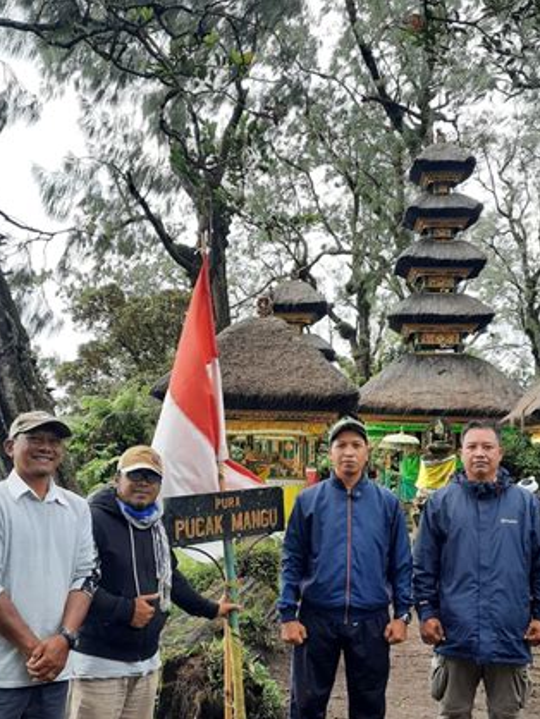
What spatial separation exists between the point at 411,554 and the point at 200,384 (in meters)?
1.33

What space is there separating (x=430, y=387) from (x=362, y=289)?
25.7ft

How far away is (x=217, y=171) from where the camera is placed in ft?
18.7

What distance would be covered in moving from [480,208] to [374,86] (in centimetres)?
711

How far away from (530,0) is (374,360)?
80.6 feet

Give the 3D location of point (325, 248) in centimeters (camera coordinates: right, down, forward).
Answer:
(196, -381, 2492)

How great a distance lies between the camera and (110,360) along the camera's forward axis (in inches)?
848

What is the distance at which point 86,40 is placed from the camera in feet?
16.4

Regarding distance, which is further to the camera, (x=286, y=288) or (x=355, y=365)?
(x=355, y=365)

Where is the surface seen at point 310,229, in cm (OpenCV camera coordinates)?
(139, -436, 2443)

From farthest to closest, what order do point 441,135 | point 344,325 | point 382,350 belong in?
1. point 382,350
2. point 344,325
3. point 441,135

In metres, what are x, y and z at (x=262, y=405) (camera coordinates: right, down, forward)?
(-0.10, 0.65, 9.83)

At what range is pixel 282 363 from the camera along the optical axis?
392 inches

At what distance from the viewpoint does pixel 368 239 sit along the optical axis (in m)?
23.9

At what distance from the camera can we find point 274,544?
8.28m

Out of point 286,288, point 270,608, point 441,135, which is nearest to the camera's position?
point 270,608

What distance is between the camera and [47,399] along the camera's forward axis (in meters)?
5.18

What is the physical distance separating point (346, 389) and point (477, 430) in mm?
6558

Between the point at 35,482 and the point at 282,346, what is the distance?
25.3 feet

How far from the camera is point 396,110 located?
22.7m

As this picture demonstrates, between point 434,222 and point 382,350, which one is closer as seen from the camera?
point 434,222

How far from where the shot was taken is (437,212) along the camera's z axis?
1819cm

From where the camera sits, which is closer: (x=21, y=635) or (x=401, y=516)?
(x=21, y=635)
